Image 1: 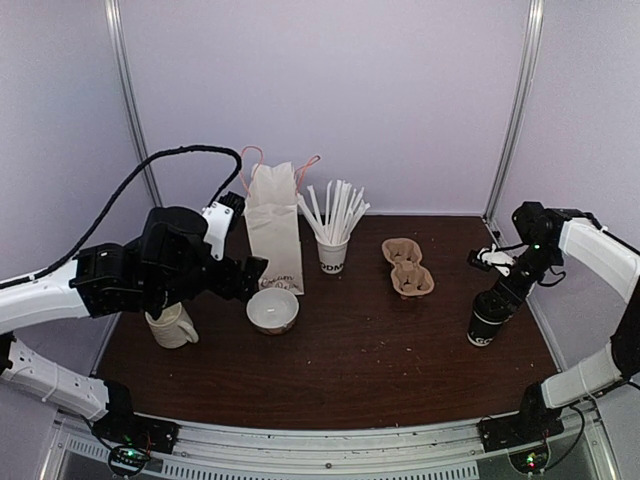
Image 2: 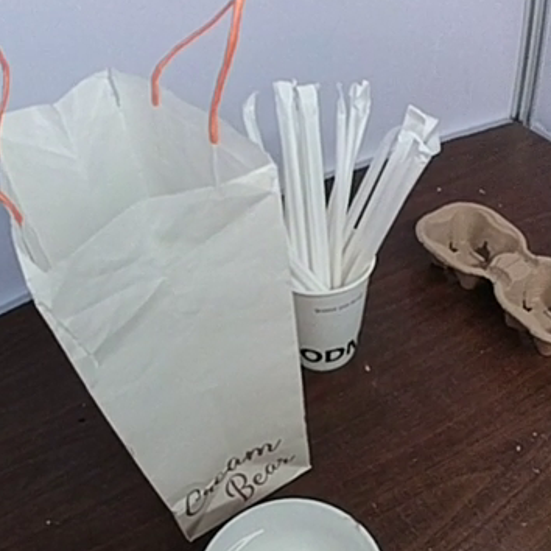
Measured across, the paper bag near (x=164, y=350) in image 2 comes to 10.6 centimeters.
